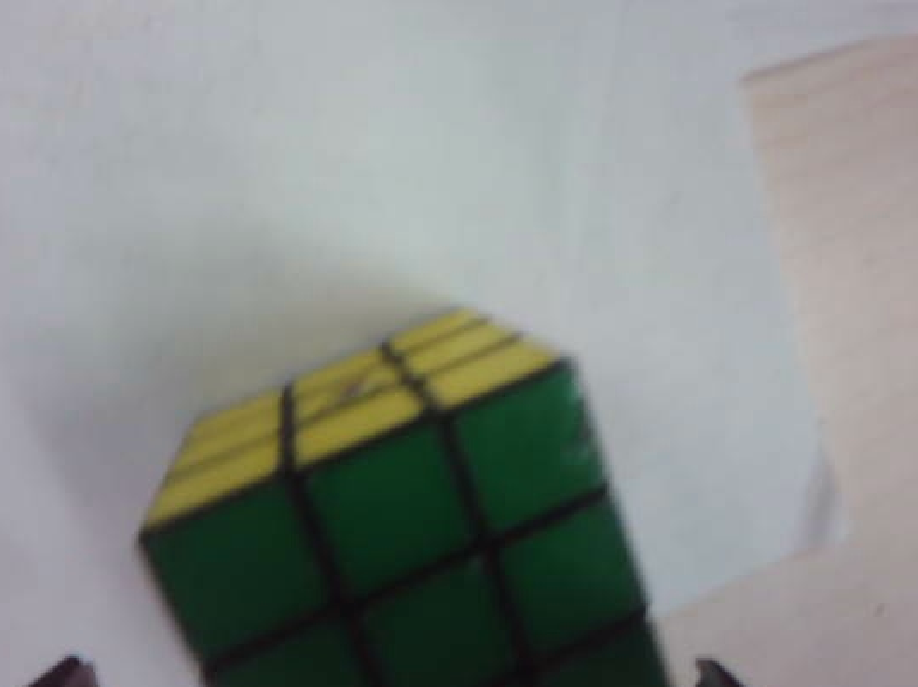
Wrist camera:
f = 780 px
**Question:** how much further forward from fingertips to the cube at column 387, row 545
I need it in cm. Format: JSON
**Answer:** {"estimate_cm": 0.8}

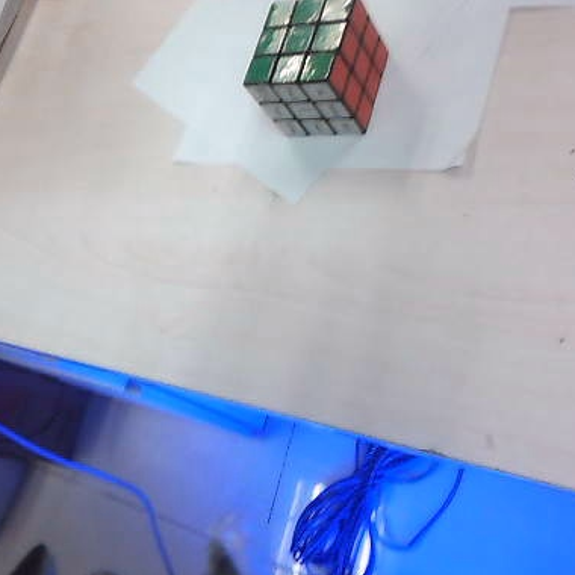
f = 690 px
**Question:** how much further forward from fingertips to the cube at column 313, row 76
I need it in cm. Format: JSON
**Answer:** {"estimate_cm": 32.5}

